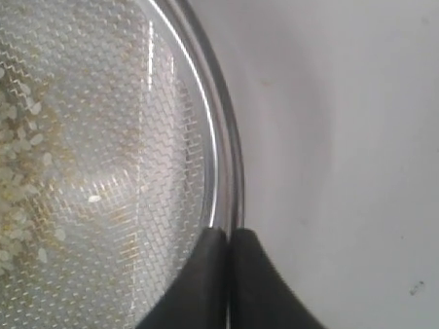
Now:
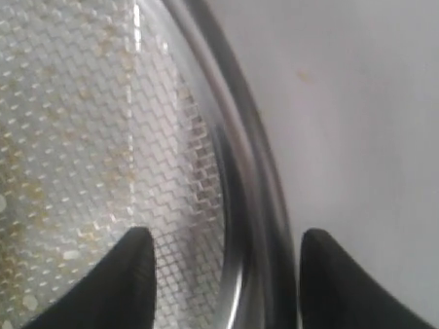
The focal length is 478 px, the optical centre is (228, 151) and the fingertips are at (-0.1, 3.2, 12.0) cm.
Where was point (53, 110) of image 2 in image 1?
[90, 95]
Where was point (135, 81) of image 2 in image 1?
[148, 77]
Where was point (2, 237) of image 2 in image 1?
[45, 185]
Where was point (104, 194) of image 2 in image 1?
[121, 155]
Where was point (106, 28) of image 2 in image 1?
[131, 41]
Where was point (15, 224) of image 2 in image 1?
[54, 176]
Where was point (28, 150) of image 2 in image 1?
[70, 123]
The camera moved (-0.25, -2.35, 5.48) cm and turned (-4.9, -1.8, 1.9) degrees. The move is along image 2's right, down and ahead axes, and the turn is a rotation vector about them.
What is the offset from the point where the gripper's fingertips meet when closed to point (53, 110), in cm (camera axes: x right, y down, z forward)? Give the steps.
Same point in image 1: (90, 95)
Lens distortion: small
With the camera's turn undone = (90, 95) rotated by (4.9, 1.8, -1.9) degrees = (102, 58)
Parallax in y = 58 − 110 = -52 px
Pixels from centre = 58 − 151 = -93 px
Depth = (focal length × move down − pixels from centre × move ahead) / parallax = (478 × (-2.35) − (-93) × 5.48) / (-52) = (-1123.3 − (-509.64)) / (-52) = -613.66 / (-52) = 11.8 cm
Right of the camera = (x − centre x) × depth / focal length = (53 − 228) × 11.8 / 478 = -4.3 cm
Down from the camera = (y − centre y) × depth / focal length = (110 − 151) × 11.8 / 478 = -1.0 cm
Offset = (right, down, depth) − fingertips = (-4.3, -1.0, 11.8) − (-0.1, 3.2, 12.0) = (-4.2, -4.2, -0.2) cm
Between the fingers? no
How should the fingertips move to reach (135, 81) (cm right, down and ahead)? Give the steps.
Same point in image 1: (148, 77)
Lens distortion: small
With the camera's turn undone = (148, 77) rotated by (4.9, 1.8, -1.9) degrees = (159, 37)
Parallax in y = 37 − 81 = -44 px
Pixels from centre = 37 − 151 = -114 px
Depth = (focal length × move down − pixels from centre × move ahead) / parallax = (478 × (-2.35) − (-114) × 5.48) / (-44) = (-1123.3 − (-624.72)) / (-44) = -498.58 / (-44) = 11.3 cm
Right of the camera = (x − centre x) × depth / focal length = (135 − 228) × 11.3 / 478 = -2.2 cm
Down from the camera = (y − centre y) × depth / focal length = (81 − 151) × 11.3 / 478 = -1.7 cm
Offset = (right, down, depth) − fingertips = (-2.2, -1.7, 11.3) − (-0.1, 3.2, 12.0) = (-2.1, -4.9, -0.7) cm
Between the fingers? no
